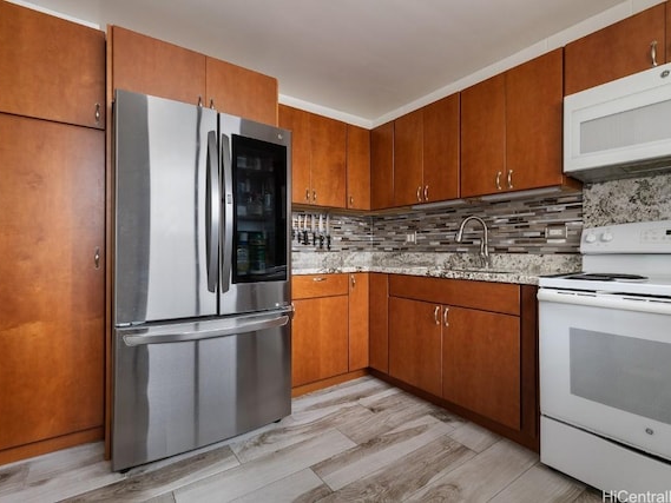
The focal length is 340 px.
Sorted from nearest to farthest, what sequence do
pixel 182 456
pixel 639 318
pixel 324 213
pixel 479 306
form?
pixel 639 318, pixel 182 456, pixel 479 306, pixel 324 213

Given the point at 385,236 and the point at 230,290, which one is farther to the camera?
the point at 385,236

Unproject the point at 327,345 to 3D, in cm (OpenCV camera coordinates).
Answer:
(-7, 72, 258)

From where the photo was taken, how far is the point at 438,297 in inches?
89.9

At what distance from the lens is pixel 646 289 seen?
1390 mm

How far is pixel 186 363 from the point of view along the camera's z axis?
5.47 ft

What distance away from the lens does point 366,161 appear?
122 inches

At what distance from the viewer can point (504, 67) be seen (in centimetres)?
242

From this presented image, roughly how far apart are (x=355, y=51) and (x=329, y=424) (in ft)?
7.91

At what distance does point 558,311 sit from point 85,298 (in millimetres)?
2415

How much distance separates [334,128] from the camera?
2869 millimetres

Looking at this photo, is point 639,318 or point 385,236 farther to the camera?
point 385,236

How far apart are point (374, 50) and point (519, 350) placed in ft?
6.70

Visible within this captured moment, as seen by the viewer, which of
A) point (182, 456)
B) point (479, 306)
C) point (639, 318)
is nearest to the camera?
point (639, 318)

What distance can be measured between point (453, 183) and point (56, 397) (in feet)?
8.89

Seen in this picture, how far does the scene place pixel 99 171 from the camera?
1.82 metres

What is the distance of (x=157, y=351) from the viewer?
1.59 meters

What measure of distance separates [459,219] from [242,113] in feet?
6.01

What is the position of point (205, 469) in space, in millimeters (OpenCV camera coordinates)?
(-637, 1066, 1627)

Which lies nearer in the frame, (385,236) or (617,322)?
(617,322)

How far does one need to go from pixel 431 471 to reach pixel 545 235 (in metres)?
1.60

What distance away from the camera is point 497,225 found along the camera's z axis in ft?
8.31

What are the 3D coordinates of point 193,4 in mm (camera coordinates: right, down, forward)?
(-757, -1320, 1770)
